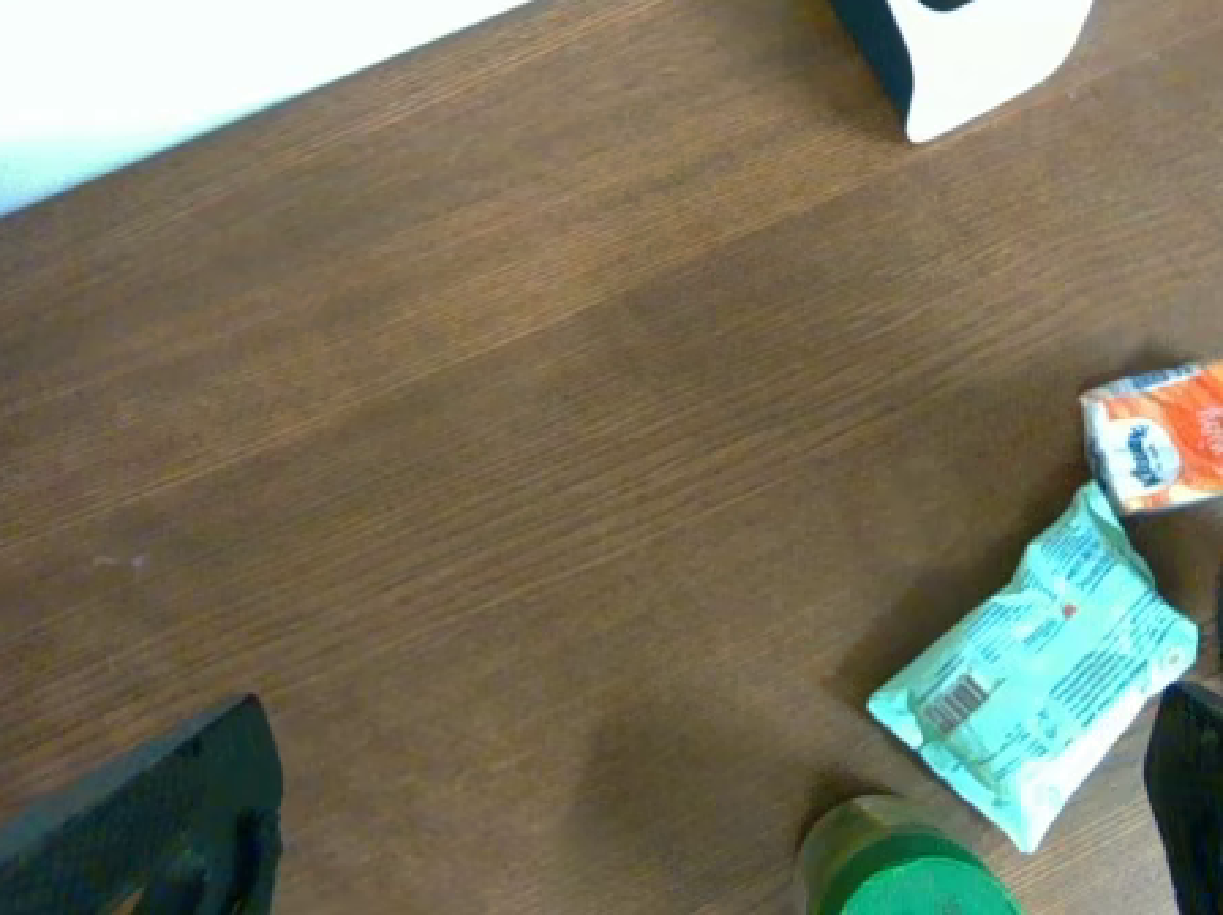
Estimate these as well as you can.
[request] Test: the packet seen at (1009,706) width greater than 4 inches? (Y/N)
[reply] N.
[request] How far is the packet seen at (1009,706) from me, looking through this camera, in inches? A rough figure will do. Leave out the unit.
[reply] 13
[request] Longest side of the packet seen at (1009,706) — how long, in inches? A rough figure will do. Leave out the unit.
[reply] 4
